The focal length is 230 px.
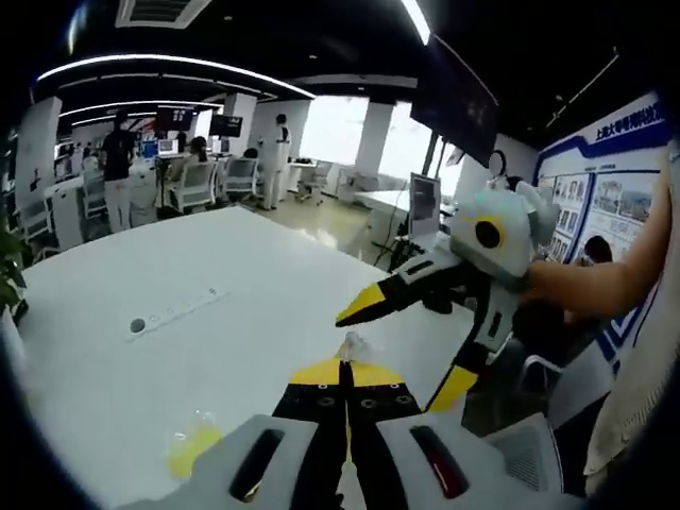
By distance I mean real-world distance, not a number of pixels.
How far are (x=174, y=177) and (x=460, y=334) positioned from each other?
2856mm

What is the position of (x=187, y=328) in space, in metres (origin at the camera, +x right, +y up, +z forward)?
(-0.313, -0.146, 0.349)

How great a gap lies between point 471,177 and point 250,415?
4716mm

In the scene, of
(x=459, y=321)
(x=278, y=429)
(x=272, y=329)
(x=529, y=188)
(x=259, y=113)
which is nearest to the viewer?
(x=278, y=429)

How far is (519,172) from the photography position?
3.185 metres

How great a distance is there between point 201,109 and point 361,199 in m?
6.375

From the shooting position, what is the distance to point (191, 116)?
86.08 inches

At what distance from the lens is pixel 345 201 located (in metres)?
4.826

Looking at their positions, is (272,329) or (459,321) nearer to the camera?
(272,329)

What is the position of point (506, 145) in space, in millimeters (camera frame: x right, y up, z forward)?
(3188, 2174, 3177)

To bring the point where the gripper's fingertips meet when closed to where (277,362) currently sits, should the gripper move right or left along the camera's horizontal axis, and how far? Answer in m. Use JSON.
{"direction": "left", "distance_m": 0.116}

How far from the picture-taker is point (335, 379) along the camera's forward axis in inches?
3.29

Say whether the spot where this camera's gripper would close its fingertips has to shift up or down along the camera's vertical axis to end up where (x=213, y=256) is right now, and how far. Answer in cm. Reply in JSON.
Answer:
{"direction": "up", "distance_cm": 4.6}

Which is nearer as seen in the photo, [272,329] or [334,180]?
[272,329]

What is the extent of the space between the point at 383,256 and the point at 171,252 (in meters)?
2.561

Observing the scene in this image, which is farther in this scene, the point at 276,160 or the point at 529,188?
the point at 276,160

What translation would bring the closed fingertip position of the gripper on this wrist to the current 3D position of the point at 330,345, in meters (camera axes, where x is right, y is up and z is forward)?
(-0.025, -0.130, 0.299)

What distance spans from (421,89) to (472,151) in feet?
1.257

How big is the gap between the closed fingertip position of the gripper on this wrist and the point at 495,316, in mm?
125

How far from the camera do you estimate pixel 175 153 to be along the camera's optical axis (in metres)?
2.298

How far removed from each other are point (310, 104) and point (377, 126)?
79.52 inches

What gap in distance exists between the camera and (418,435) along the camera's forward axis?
46 mm

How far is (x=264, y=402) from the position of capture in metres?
0.276

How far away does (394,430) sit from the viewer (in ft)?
0.157

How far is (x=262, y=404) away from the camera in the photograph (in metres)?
0.271

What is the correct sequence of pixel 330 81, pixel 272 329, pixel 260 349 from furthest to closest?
pixel 330 81 → pixel 272 329 → pixel 260 349

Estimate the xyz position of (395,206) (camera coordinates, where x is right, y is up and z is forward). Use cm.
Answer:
(48.8, 46.4, 207.6)
